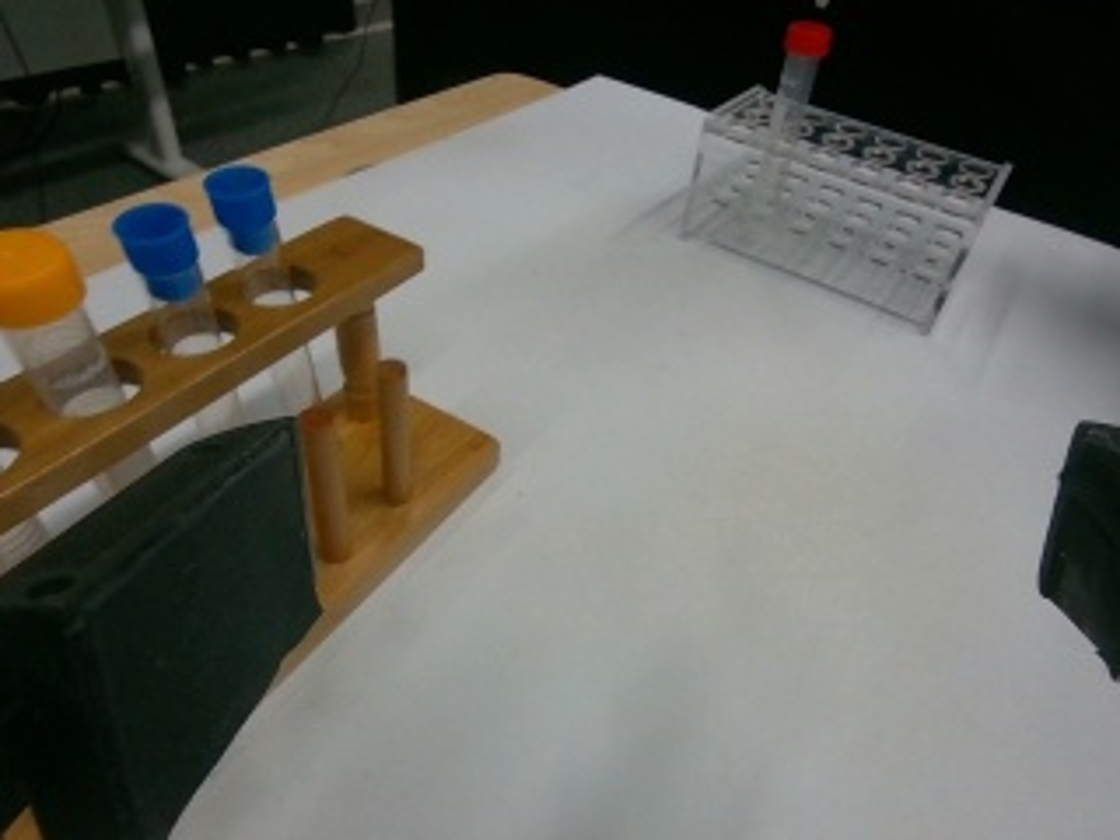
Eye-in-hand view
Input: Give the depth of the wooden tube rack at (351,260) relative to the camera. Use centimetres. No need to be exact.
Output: 24 cm
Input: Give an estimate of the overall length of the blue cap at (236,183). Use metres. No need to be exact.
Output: 0.02 m
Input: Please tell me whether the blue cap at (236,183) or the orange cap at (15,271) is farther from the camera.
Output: the blue cap
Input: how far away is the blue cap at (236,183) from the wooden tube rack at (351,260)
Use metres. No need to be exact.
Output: 0.05 m
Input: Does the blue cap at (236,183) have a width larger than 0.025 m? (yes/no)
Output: no
